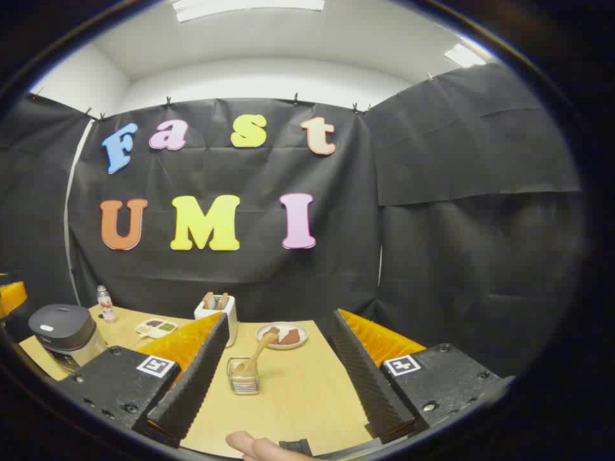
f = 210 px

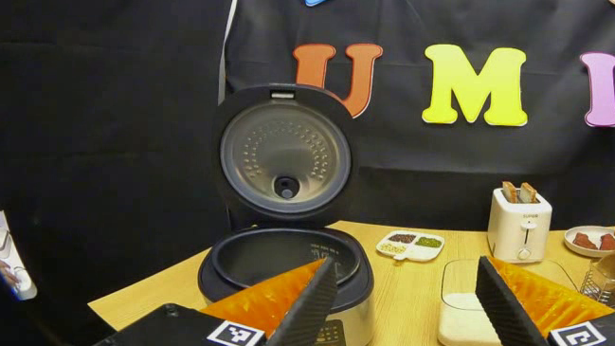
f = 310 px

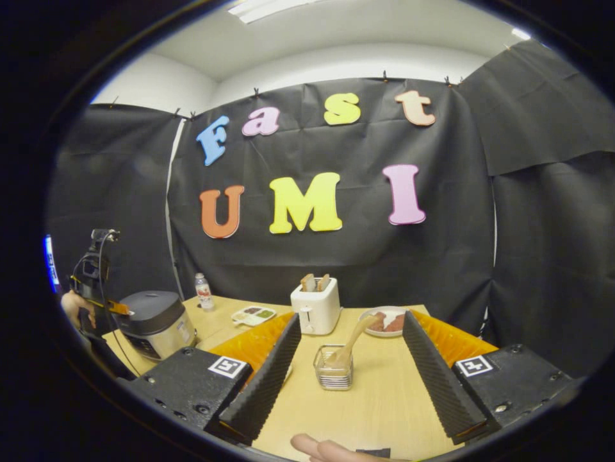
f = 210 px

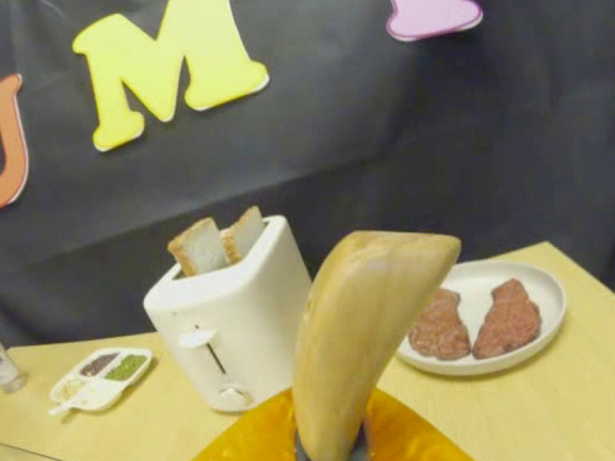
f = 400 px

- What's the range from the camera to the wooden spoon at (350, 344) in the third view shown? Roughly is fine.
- 38 centimeters
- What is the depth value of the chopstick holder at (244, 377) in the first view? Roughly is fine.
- 36 centimeters
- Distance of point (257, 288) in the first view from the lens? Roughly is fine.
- 94 centimeters
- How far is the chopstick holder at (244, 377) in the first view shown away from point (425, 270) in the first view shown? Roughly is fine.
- 82 centimeters
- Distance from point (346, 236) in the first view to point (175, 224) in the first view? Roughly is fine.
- 87 centimeters
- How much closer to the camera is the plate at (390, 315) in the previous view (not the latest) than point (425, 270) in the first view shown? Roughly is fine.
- 15 centimeters
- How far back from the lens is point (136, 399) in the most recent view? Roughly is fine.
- 45 centimeters
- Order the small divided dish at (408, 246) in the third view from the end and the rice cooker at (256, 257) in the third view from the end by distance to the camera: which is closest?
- The rice cooker
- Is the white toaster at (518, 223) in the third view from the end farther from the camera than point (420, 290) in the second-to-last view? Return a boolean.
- False
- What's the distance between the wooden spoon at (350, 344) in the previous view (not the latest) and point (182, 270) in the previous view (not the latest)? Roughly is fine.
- 119 centimeters
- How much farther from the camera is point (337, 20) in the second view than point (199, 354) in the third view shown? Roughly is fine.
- 82 centimeters
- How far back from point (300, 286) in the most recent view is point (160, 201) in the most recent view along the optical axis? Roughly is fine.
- 21 centimeters
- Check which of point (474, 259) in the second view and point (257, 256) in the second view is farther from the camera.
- Point (474, 259) in the second view
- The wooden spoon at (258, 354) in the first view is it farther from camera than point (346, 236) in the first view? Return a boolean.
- False
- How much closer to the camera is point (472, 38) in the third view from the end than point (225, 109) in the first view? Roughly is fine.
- 25 centimeters
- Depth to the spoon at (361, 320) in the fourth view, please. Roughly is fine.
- 9 centimeters
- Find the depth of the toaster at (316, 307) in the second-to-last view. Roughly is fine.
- 60 centimeters
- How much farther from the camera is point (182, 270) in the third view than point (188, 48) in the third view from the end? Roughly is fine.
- 23 centimeters
